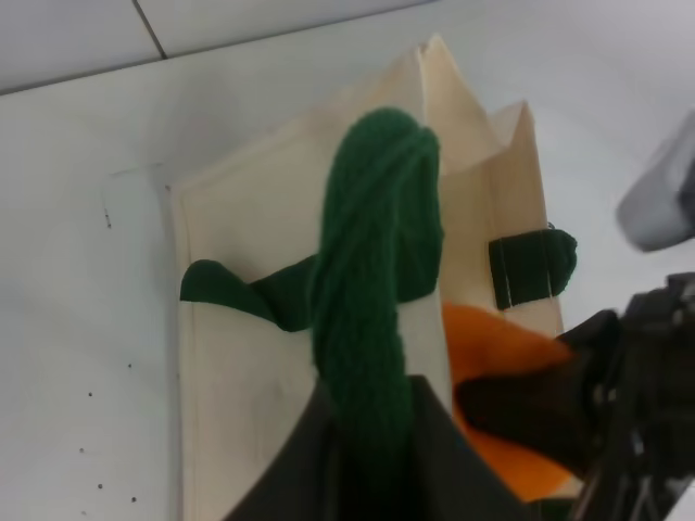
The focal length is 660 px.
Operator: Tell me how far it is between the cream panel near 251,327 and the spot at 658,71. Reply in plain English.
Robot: Around 13.6 inches.
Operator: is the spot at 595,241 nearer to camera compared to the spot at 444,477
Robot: No.
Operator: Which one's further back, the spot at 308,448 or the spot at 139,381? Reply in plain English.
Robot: The farther one is the spot at 139,381.
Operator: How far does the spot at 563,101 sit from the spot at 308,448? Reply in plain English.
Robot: Roughly 17.4 inches in a straight line.
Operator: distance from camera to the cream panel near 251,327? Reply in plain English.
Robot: 17.5 inches or so.
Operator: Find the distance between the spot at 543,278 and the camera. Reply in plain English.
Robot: Roughly 16.9 inches.
